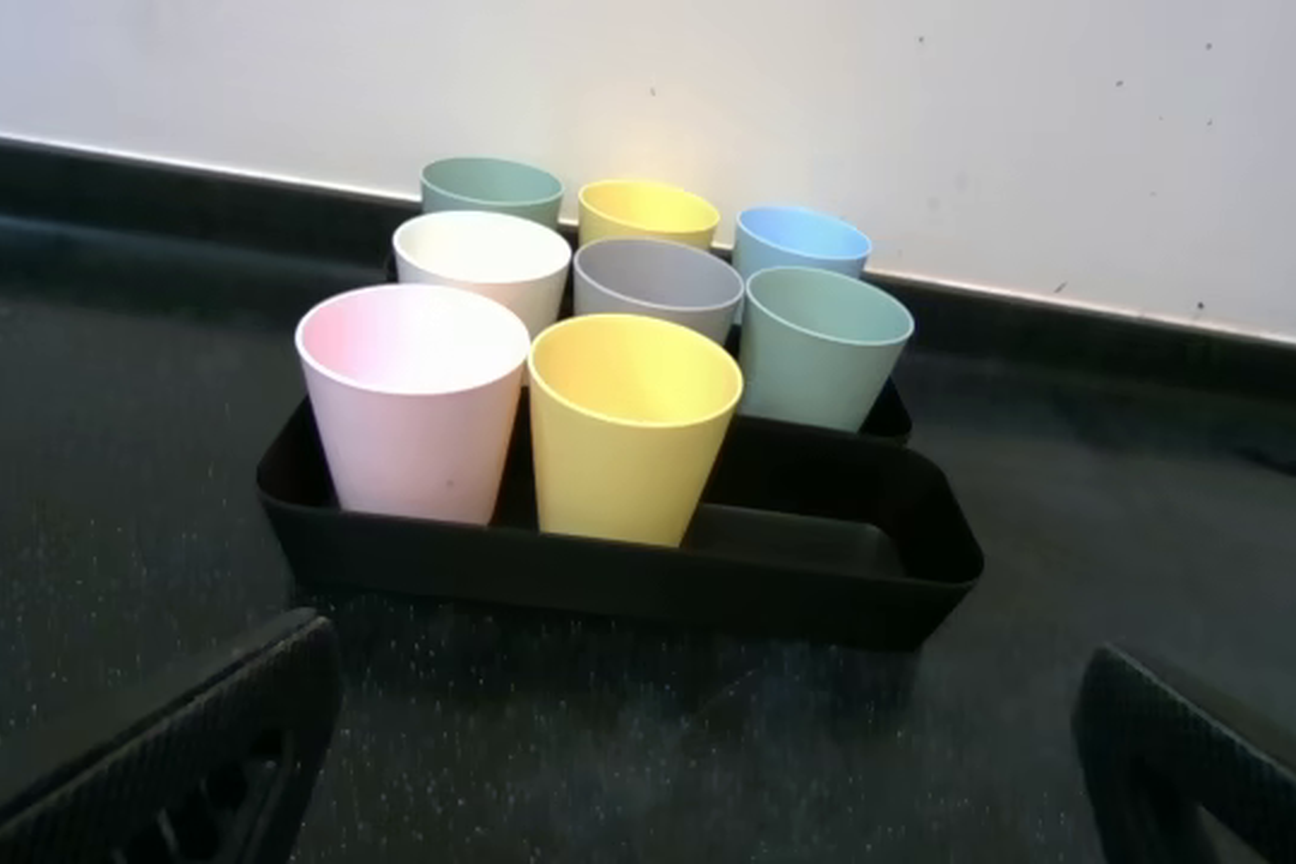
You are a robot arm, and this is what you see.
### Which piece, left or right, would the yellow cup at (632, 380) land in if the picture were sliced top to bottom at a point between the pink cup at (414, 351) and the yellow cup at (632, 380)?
Right

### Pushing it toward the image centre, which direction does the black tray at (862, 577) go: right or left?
Left

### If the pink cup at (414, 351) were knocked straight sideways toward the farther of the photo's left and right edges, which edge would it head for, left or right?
Right

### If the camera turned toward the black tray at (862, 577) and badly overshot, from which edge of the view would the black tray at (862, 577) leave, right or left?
Left

